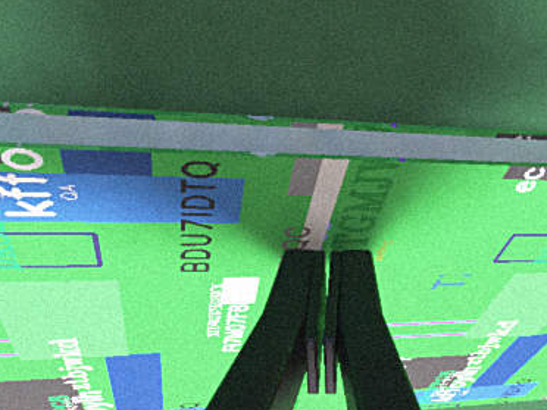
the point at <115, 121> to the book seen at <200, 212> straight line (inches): 1
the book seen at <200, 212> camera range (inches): 5
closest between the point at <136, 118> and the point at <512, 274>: point at <136, 118>
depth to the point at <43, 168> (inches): 4
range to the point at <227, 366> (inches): 7
